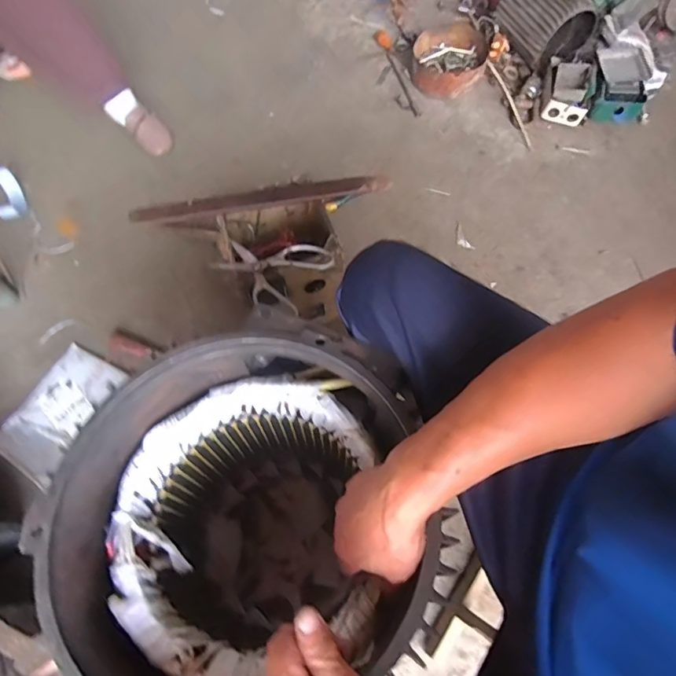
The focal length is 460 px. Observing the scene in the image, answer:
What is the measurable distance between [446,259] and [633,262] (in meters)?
0.391

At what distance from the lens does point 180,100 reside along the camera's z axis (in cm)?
128.1

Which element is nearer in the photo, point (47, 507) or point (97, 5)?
point (47, 507)

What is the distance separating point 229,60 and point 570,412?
4.758ft

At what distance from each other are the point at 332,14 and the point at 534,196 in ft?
2.878

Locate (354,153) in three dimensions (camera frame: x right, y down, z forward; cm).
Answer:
(4.3, -46.9, 117.2)

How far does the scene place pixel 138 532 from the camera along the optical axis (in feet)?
1.555

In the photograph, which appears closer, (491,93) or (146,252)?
(146,252)

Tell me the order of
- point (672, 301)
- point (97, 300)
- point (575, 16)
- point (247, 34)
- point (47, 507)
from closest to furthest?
1. point (672, 301)
2. point (47, 507)
3. point (97, 300)
4. point (575, 16)
5. point (247, 34)

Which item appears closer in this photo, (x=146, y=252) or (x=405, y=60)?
(x=146, y=252)

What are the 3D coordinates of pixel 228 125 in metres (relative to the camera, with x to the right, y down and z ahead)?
(-0.303, -0.587, 1.270)

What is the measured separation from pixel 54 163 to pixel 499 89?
1.183 metres

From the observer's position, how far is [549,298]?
98.5cm

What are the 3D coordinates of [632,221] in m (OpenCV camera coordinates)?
(0.682, -0.270, 1.066)

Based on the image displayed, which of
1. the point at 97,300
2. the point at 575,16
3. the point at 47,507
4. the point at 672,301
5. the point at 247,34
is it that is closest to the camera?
the point at 672,301

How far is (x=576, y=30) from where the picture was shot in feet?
3.831

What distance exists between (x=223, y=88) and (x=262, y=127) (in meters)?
0.194

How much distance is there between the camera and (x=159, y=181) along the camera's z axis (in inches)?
45.98

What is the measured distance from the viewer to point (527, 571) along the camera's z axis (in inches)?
16.16

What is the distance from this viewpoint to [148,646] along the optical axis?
1.332ft

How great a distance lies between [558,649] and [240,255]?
652mm

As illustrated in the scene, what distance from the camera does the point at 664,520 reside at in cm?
26.9

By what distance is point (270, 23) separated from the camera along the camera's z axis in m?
1.402
